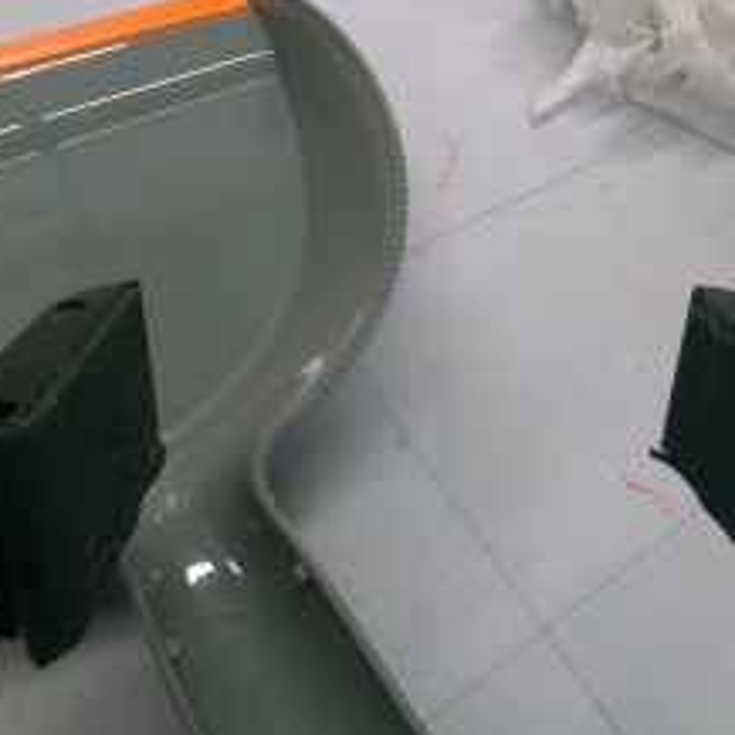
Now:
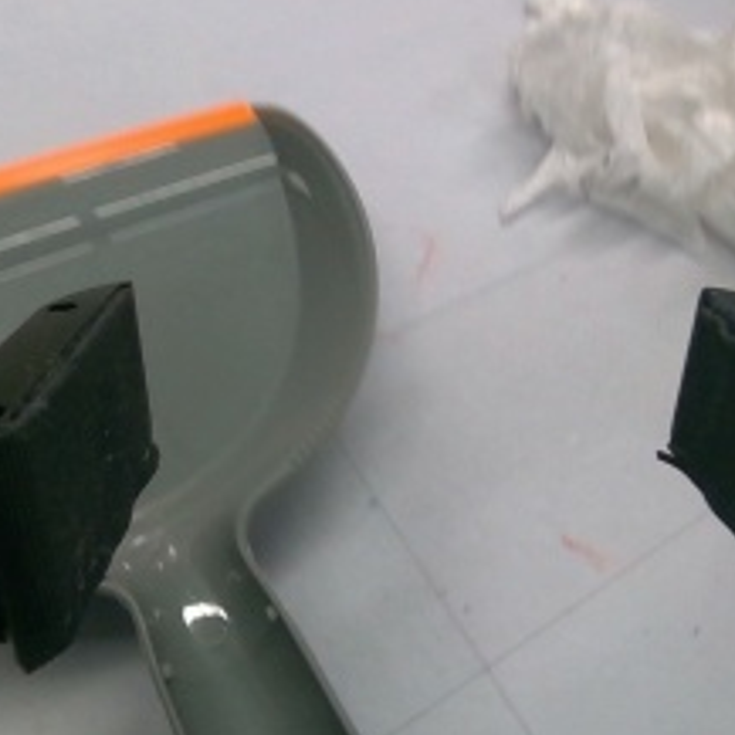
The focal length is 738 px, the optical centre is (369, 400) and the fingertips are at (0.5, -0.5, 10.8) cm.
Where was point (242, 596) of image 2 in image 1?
[261, 553]
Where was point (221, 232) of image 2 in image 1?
[209, 139]
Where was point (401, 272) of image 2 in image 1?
[422, 180]
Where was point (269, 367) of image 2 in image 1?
[274, 290]
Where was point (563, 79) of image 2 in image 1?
out of view
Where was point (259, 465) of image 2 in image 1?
[270, 398]
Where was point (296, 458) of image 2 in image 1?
[313, 394]
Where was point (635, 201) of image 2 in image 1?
[681, 100]
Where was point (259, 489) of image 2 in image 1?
[272, 428]
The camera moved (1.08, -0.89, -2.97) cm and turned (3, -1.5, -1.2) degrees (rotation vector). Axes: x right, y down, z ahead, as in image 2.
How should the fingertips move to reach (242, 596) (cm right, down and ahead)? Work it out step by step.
Same point in image 1: (261, 553)
Lens distortion: small
Corrected for the turn = (261, 553) rotated by (-3, 1.5, 1.2) degrees = (276, 591)
Shift in x = 276 − 242 = 34 px
Pixels from centre = 276 − 369 = -93 px
Depth = (focal length × move right − pixels from centre × move ahead) ÷ shift = (738 × 1.08 − (-93) × (-2.97)) ÷ 34 = (797.04 − 276.21) ÷ 34 = 520.83 ÷ 34 = 15.3 cm
Right of the camera = (x − centre x) × depth ÷ focal length = (242 − 369) × 15.3 ÷ 738 = -2.6 cm
Down from the camera = (y − centre y) × depth ÷ focal length = (596 − 400) × 15.3 ÷ 738 = 4.1 cm
From the fingertips = (right, down, depth) − fingertips = (-2.6, 4.1, 15.3) − (0.5, -0.5, 10.8) = (-3.1, 4.6, 4.5) cm
Between the fingers? no
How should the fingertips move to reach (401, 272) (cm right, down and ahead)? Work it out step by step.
Same point in image 1: (422, 180)
Lens distortion: small
Corrected for the turn = (422, 180) rotated by (-3, 1.5, 1.2) degrees = (445, 222)
Shift in y = 222 − 272 = -50 px
Pixels from centre = 222 − 400 = -178 px
Depth = (focal length × move down − pixels from centre × move ahead) ÷ shift = (738 × (-0.89) − (-178) × (-2.97)) ÷ (-50) = (-656.82 − 528.66) ÷ (-50) = -1185.48 ÷ (-50) = 23.7 cm
Right of the camera = (x − centre x) × depth ÷ focal length = (401 − 369) × 23.7 ÷ 738 = 1.0 cm
Down from the camera = (y − centre y) × depth ÷ focal length = (272 − 400) × 23.7 ÷ 738 = -4.1 cm
From the fingertips = (right, down, depth) − fingertips = (1.0, -4.1, 23.7) − (0.5, -0.5, 10.8) = (0.5, -3.6, 12.9) cm
Between the fingers? no
